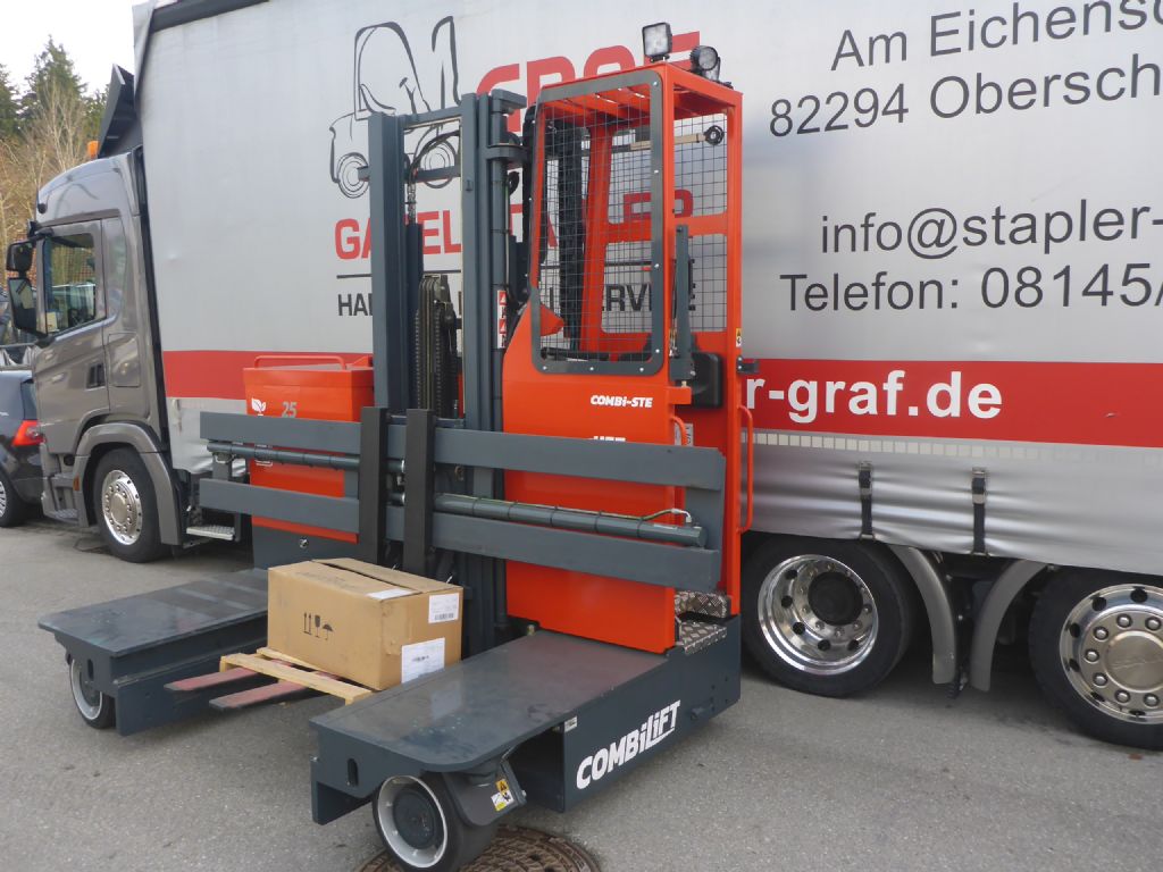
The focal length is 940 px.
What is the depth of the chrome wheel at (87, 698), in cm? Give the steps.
Opposite edges: (68, 665), (100, 727)
Physical size ≈ 30.2 cm
Apparent size = √((100 - 68)² + (727 - 665)²) = 70 px
Depth = focal length × physical size / apparent size = 940 × 30.2 / 70 = 405.5 cm
